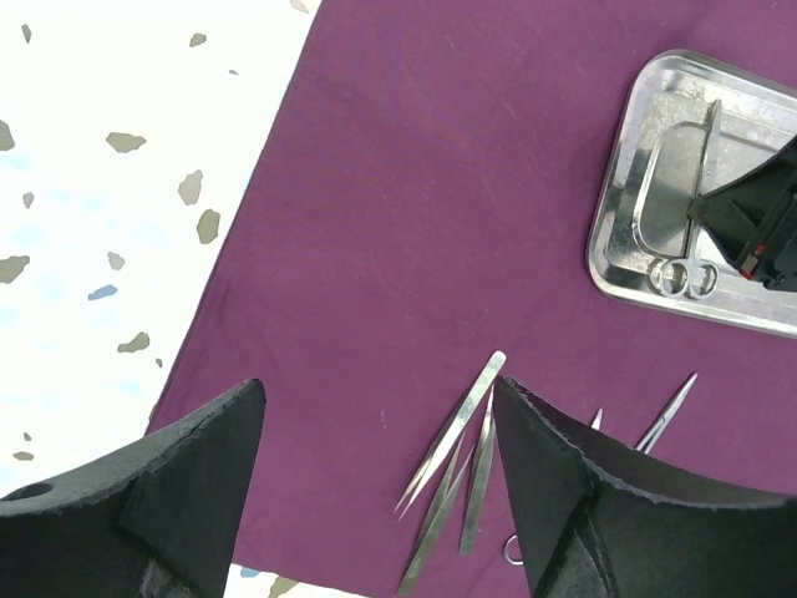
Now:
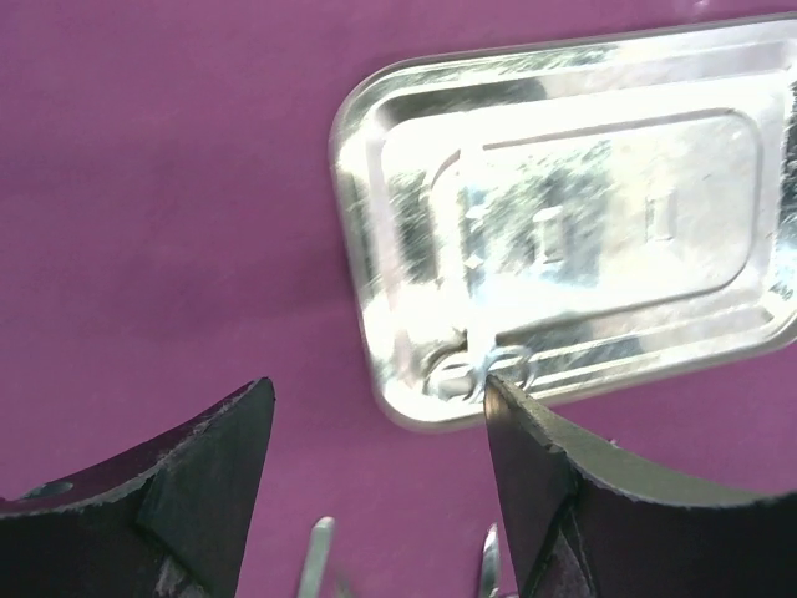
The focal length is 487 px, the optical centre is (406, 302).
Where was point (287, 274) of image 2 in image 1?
[560, 159]
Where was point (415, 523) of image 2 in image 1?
[554, 383]
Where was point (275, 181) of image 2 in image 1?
[579, 97]
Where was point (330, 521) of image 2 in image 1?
[502, 356]
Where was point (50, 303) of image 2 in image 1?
[419, 111]
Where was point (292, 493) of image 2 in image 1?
[490, 320]
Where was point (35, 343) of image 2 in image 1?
[396, 133]
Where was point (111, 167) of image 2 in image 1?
[497, 45]
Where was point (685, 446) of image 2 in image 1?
[736, 400]
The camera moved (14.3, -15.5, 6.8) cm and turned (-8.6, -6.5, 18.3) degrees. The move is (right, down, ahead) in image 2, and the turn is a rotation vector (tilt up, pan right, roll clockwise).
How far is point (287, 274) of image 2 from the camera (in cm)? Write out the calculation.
Match in image 1: (560, 159)
Lens distortion: small
Corrected for the turn = (560, 159) rotated by (8.6, 6.5, -18.3) degrees = (563, 13)
Parallax in x = 563 - 287 = 276 px
Pixels from centre = 563 - 406 = 157 px
Depth = (focal length × move right - pixels from centre × move ahead) / parallax = (487 × 14.3 - 157 × 6.8) / 276 = (6964.1 - 1067.6) / 276 = 5896.5 / 276 = 21.4 cm
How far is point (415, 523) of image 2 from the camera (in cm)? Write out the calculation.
Match in image 1: (554, 383)
Lens distortion: small
Corrected for the turn = (554, 383) rotated by (8.6, 6.5, -18.3) degrees = (622, 251)
Parallax in y = 251 - 523 = -272 px
Pixels from centre = 251 - 302 = -51 px
Depth = (focal length × move down - pixels from centre × move ahead) / parallax = (487 × (-15.5) - (-51) × 6.8) / (-272) = (-7548.5 - (-346.8)) / (-272) = -7201.7 / (-272) = 26.5 cm
